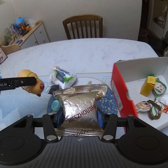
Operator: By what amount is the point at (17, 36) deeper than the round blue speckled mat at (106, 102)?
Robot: approx. 50.5 cm
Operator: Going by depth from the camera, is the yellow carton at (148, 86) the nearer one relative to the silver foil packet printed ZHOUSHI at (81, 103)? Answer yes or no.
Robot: no
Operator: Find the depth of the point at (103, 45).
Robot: approx. 50.5 cm
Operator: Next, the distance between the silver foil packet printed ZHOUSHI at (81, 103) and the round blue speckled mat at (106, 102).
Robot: approx. 20.9 cm
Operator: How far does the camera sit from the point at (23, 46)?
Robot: approx. 69.1 cm
